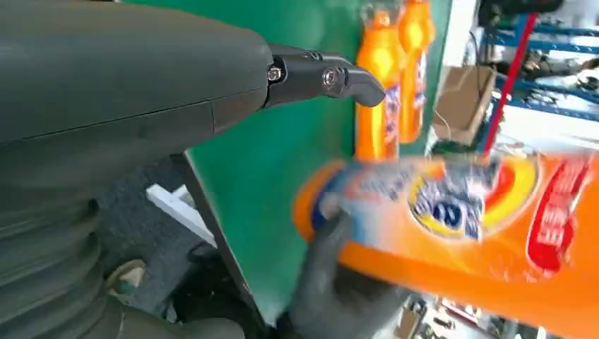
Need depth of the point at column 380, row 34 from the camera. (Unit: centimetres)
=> 43.9 centimetres.
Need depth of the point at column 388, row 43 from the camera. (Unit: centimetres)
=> 44.5 centimetres.
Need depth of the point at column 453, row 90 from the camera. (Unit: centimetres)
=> 97.7 centimetres.
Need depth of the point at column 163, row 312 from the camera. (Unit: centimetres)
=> 121.1 centimetres.
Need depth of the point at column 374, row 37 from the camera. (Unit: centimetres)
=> 44.1 centimetres.
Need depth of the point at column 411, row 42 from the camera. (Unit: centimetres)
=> 51.4 centimetres.
